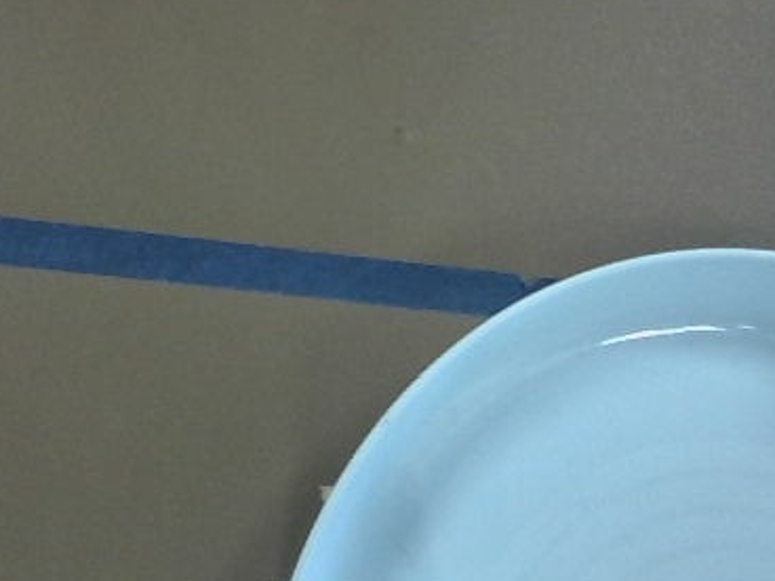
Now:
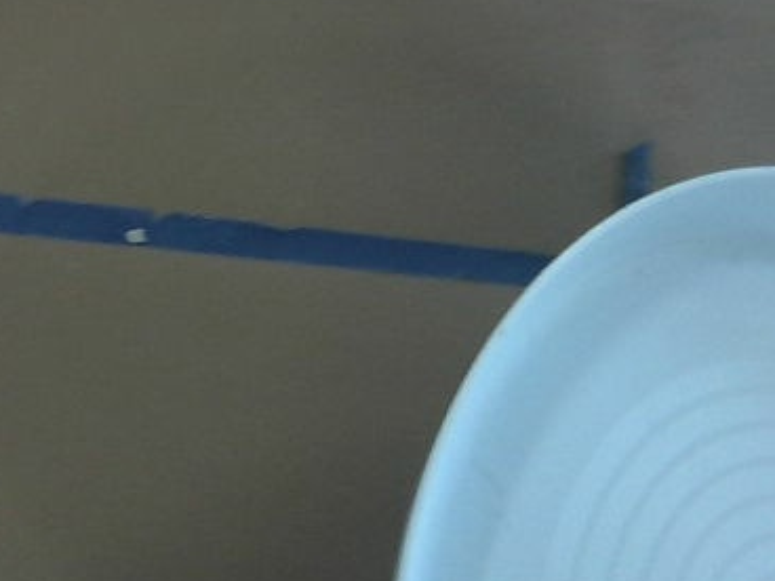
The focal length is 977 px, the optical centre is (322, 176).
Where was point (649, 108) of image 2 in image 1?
out of view
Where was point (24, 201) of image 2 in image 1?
[520, 279]
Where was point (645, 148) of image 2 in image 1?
out of view
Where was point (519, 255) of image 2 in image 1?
out of view
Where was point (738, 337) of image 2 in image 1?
out of view
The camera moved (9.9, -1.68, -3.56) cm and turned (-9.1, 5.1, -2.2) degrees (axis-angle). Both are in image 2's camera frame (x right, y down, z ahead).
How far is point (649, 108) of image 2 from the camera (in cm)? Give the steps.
Match in image 1: out of view, so can't triangulate
Depth by eye ≈ 29.3 cm
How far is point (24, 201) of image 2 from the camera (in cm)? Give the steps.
Match in image 1: (520, 279)
Lens distortion: small
With the camera's turn undone = (520, 279) rotated by (9.1, -5.1, 2.2) degrees = (429, 129)
Parallax in x = 429 − 24 = 405 px
Pixels from centre = 429 − 322 = 107 px
Depth = (focal length × move right − pixels from centre × move ahead) ÷ parallax = (977 × 9.9 − 107 × (-3.56)) ÷ 405 = (9672.3 − (-380.92)) ÷ 405 = 10053.22 ÷ 405 = 24.8 cm
